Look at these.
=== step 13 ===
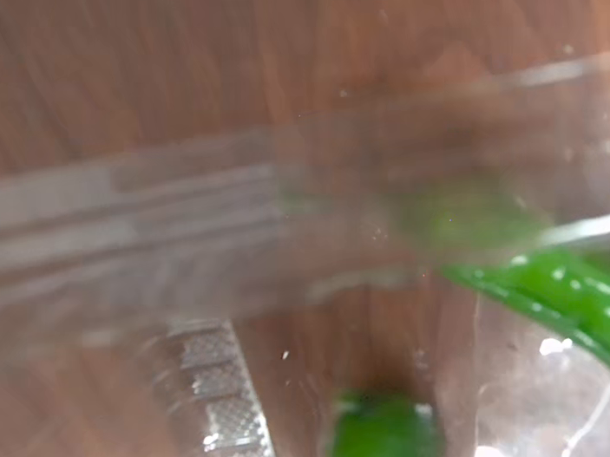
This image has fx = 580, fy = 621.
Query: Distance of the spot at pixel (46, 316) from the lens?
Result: 0.110 metres.
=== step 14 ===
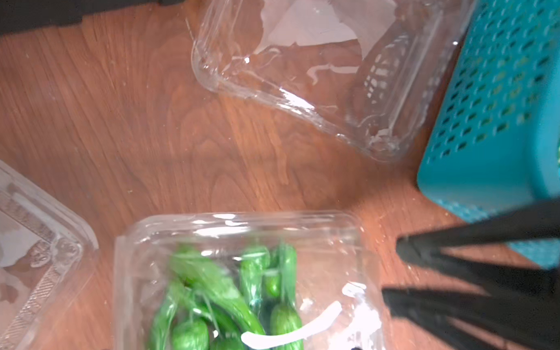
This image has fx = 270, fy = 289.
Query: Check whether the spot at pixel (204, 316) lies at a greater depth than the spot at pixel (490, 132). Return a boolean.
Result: False
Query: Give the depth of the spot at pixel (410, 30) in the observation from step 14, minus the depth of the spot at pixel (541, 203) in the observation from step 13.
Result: 0.177 metres.
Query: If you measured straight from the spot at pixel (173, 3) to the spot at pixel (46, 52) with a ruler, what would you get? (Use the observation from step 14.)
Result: 0.089 metres.
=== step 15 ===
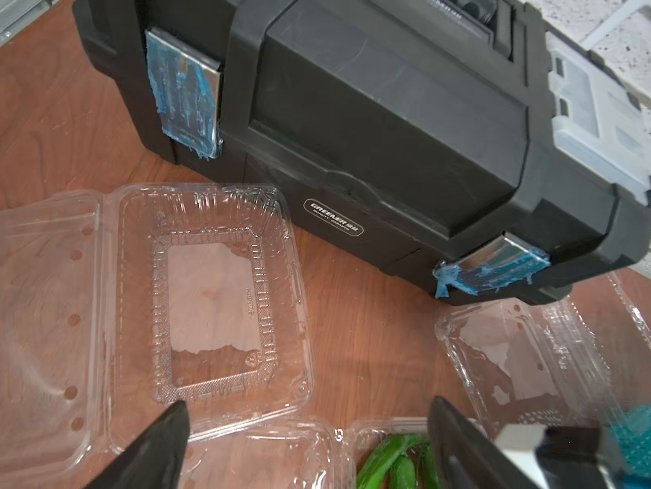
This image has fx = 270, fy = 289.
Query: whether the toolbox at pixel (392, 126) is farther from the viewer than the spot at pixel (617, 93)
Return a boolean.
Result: False
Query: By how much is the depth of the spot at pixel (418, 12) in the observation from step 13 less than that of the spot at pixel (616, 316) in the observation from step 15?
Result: 0.339 metres.
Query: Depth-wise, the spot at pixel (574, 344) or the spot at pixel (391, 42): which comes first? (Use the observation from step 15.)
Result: The spot at pixel (391, 42).
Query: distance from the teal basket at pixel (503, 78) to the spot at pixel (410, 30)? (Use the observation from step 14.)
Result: 0.081 metres.
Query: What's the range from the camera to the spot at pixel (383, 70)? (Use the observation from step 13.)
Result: 0.083 metres.
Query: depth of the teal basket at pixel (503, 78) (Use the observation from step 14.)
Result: 0.210 metres.
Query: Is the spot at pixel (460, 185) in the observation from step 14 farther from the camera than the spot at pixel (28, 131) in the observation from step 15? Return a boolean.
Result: False
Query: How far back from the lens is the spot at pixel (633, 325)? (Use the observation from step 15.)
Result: 0.425 metres.
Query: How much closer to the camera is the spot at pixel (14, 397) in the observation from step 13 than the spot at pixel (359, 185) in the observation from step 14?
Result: 0.108 metres.
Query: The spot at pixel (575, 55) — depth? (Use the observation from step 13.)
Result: 0.077 metres.
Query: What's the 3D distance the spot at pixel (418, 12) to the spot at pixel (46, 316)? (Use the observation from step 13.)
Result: 0.079 metres.
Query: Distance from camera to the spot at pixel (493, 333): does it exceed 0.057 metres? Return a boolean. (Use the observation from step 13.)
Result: True
